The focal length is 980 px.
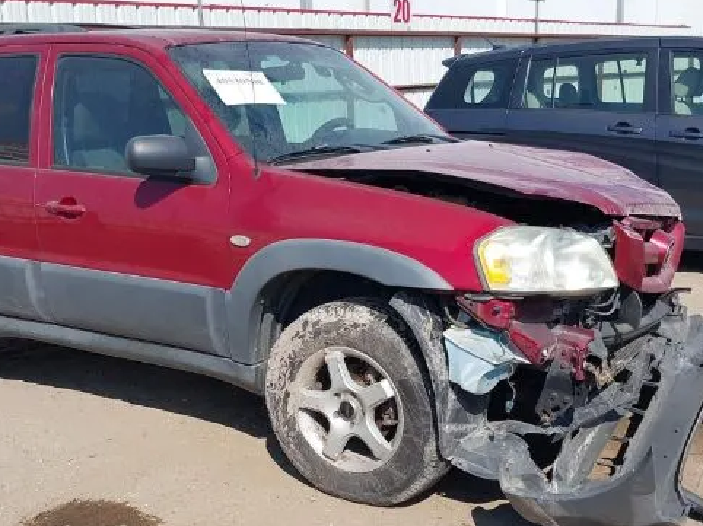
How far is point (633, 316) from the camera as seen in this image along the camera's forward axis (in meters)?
4.06

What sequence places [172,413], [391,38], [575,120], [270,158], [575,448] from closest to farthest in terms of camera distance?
[575,448] < [270,158] < [172,413] < [575,120] < [391,38]

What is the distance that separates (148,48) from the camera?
14.5 feet

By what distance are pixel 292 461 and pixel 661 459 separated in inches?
58.0

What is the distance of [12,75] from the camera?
16.0ft

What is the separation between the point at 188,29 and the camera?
4870 millimetres

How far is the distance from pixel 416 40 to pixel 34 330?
42.4ft

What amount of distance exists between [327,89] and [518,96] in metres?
3.89

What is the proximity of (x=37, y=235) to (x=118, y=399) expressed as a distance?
1.10 metres

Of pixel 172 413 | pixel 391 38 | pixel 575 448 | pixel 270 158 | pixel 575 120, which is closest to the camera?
pixel 575 448

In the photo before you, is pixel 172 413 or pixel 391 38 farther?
pixel 391 38

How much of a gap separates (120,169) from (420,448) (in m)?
1.90

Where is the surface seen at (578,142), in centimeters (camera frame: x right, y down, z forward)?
(179, -95, 801)

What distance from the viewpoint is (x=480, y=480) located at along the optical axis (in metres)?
4.25

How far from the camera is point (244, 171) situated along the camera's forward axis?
4.08 meters

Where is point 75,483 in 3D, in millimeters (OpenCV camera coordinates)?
(-1232, 982, 4236)

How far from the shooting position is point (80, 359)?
605cm

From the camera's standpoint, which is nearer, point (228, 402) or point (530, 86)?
point (228, 402)

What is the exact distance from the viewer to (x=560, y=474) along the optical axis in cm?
343

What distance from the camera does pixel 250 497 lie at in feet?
13.3

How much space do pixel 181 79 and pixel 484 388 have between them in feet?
6.29

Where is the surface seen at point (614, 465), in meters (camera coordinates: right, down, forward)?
(0.99, 0.77, 3.72)

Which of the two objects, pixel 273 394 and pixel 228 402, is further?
pixel 228 402
